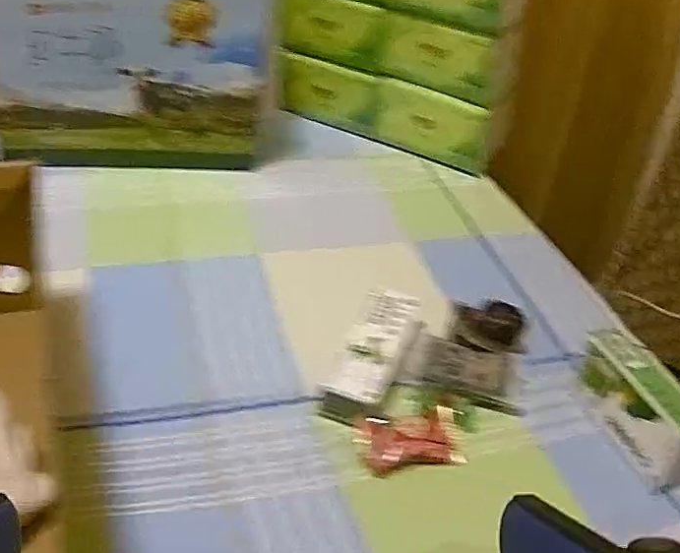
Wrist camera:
Query: distance from camera to the spot at pixel (257, 534)?
Result: The camera is 407 mm from the spot at pixel (257, 534).
Query: Quick one: the spot at pixel (536, 450) nearer the lens than the spot at pixel (160, 156)? True or false?
Result: True.
Query: How far apart are the spot at pixel (461, 193) and the spot at pixel (54, 145) in real space, point to point?
Result: Roughly 432 mm in a straight line.
Query: I need to know which of the spot at pixel (54, 145) and the spot at pixel (556, 235) is farther from the camera.
Result: The spot at pixel (556, 235) is farther.
Query: How far back from the lens is the spot at pixel (367, 337)?
Result: About 526 mm.
Query: how far is it the spot at pixel (257, 534) to the spot at pixel (367, 337)
Result: roughly 173 mm
Query: Taking depth into account, what's the distance between the spot at pixel (556, 235) and the spot at pixel (536, 450)?
Result: They're about 756 mm apart.
